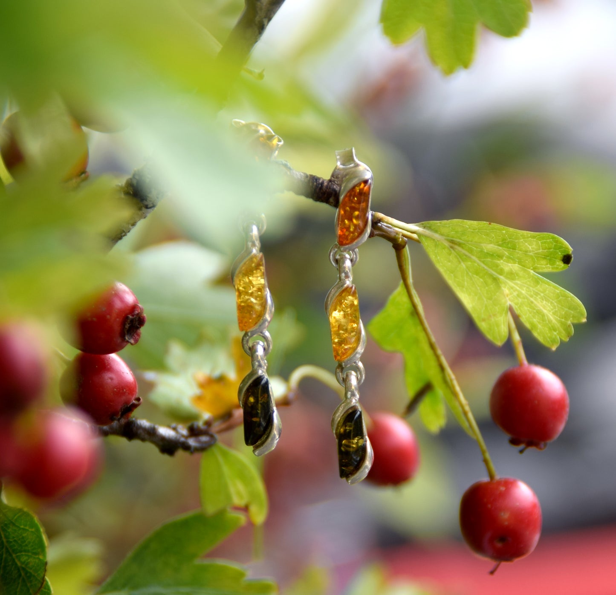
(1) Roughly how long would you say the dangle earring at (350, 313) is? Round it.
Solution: approximately 4 centimeters
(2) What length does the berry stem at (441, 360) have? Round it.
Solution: approximately 3 centimeters
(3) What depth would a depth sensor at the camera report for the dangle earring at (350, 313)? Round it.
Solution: approximately 13 centimeters
